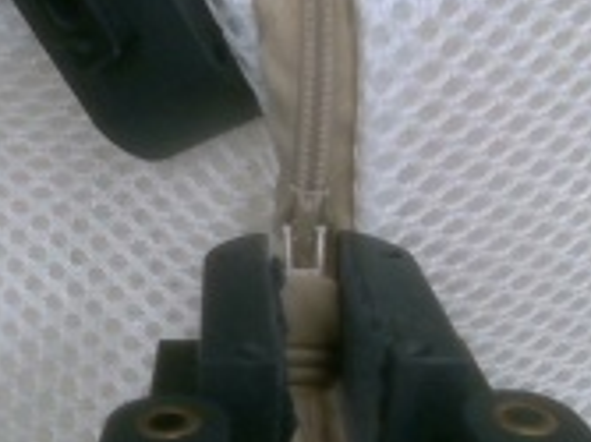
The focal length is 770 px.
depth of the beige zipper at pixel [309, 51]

11.2 cm

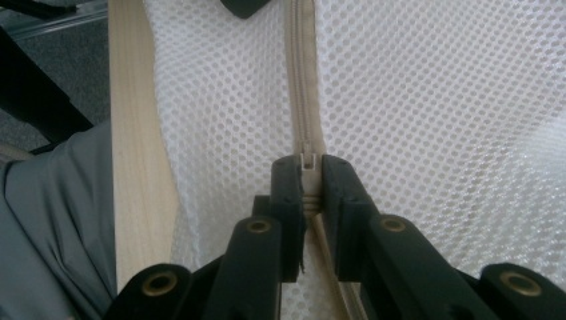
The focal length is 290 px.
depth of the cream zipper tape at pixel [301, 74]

11.7 cm

